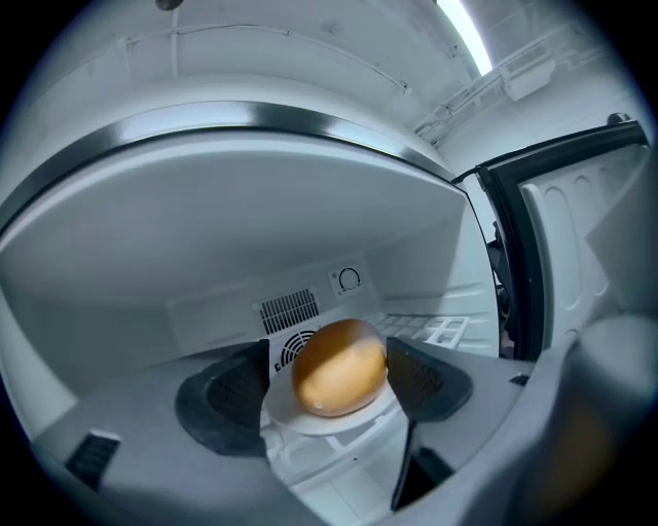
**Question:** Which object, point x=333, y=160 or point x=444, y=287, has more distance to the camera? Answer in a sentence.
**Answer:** Of point x=333, y=160 and point x=444, y=287, the more remote from the camera is point x=444, y=287.

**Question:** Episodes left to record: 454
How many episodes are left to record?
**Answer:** There are 454 episodes left to record.

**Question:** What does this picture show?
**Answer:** A gripper with dark fingertips is in front of a rounded golden-brown item on a white plate, inside an open white fridge or freezer compartment.

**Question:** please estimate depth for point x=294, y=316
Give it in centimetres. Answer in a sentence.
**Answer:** The camera is separated from point x=294, y=316 by 23.4 cm.

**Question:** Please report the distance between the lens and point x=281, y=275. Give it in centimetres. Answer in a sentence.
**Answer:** From the viewpoint of this photo, point x=281, y=275 is 23.4 cm away.

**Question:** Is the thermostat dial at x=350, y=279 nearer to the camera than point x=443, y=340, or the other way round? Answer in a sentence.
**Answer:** Point x=443, y=340 and the thermostat dial at x=350, y=279 differ in depth, and the closer of them is point x=443, y=340.

